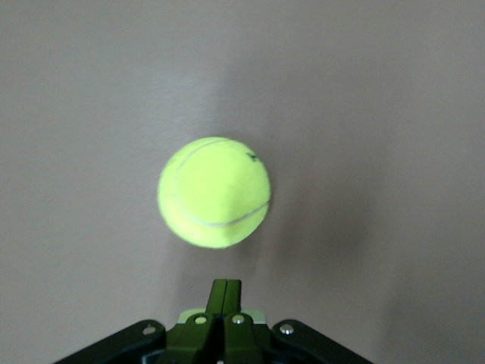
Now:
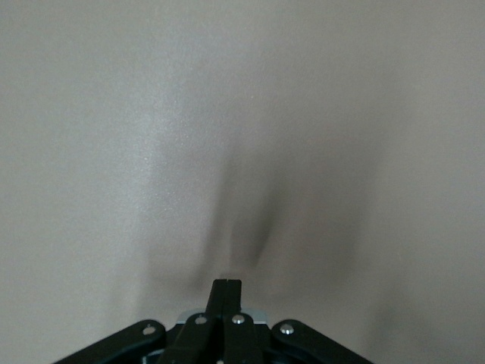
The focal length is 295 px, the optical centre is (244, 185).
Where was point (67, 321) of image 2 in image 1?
[94, 222]
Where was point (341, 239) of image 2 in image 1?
[307, 162]
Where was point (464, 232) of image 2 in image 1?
[411, 159]
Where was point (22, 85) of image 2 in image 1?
[59, 40]
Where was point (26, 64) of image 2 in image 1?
[62, 23]
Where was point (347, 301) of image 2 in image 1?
[312, 214]
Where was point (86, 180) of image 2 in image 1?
[107, 113]
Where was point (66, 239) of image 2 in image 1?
[92, 159]
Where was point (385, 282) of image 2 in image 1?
[344, 199]
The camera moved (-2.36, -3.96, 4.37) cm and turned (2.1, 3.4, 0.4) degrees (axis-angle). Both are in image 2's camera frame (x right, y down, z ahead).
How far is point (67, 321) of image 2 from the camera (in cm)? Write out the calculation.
Same point in image 1: (94, 222)
Lens distortion: small
With the camera's turn undone = (94, 222) rotated by (-2.1, -3.4, -0.4) degrees = (71, 236)
Parallax in y = 236 - 321 = -85 px
Pixels from centre = 236 - 185 = 51 px
Depth = (focal length * move down - pixels from centre * move ahead) / parallax = (295 * (-3.96) - 51 * 4.37) / (-85) = (-1168.2 - 222.87) / (-85) = -1391.07 / (-85) = 16.4 cm
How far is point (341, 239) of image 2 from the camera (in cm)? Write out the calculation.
Same point in image 1: (307, 162)
Lens distortion: small
With the camera's turn undone = (307, 162) rotated by (-2.1, -3.4, -0.4) degrees = (289, 173)
Parallax in y = 173 - 239 = -66 px
Pixels from centre = 173 - 185 = -12 px
Depth = (focal length * move down - pixels from centre * move ahead) / parallax = (295 * (-3.96) - (-12) * 4.37) / (-66) = (-1168.2 - (-52.44)) / (-66) = -1115.76 / (-66) = 16.9 cm
